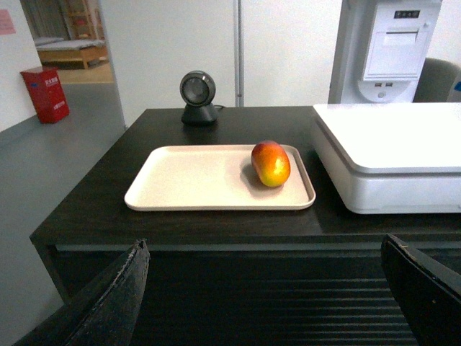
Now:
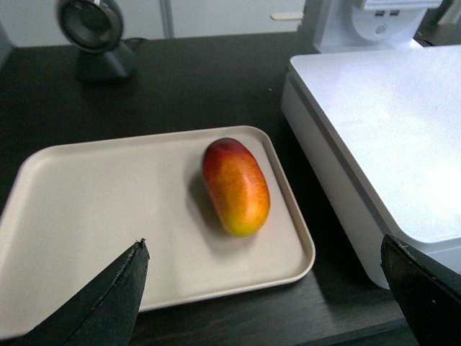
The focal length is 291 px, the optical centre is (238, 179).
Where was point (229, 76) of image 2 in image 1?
[277, 125]
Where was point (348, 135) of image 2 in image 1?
[337, 132]
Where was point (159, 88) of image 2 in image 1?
[231, 128]
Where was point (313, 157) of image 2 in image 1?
[322, 155]
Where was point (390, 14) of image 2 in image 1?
[386, 85]
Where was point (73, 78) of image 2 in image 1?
[179, 122]
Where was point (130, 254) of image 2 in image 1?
on the gripper
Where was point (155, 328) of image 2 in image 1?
[216, 219]
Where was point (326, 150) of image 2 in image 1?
[327, 145]
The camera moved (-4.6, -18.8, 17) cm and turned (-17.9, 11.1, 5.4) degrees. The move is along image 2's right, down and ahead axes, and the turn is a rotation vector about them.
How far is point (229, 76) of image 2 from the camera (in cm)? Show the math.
Match in image 1: (277, 125)
Lens distortion: small
Without the rotation = (277, 125) rotated by (17.9, -11.1, -5.4) degrees = (211, 21)
Parallax in y = 21 - 76 = -55 px
Pixels from centre = 21 - 179 = -158 px
Depth = (focal length * move down - pixels from centre * move ahead) / parallax = (291 * (-18.8) - (-158) * 17) / (-55) = (-5470.8 - (-2686)) / (-55) = -2784.8 / (-55) = 50.6 cm
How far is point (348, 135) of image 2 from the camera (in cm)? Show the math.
Match in image 1: (337, 132)
Lens distortion: small
Without the rotation = (337, 132) rotated by (17.9, -11.1, -5.4) degrees = (275, 27)
Parallax in y = 27 - 135 = -108 px
Pixels from centre = 27 - 179 = -152 px
Depth = (focal length * move down - pixels from centre * move ahead) / parallax = (291 * (-18.8) - (-152) * 17) / (-108) = (-5470.8 - (-2584)) / (-108) = -2886.8 / (-108) = 26.7 cm
